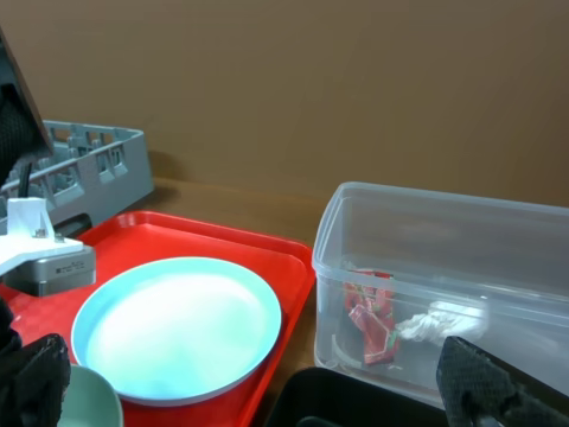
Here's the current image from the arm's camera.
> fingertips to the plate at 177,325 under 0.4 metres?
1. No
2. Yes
2
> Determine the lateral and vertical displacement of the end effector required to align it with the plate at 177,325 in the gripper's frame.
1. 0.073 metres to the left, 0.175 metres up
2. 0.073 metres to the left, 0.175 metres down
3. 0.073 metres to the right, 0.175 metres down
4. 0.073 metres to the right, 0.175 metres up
2
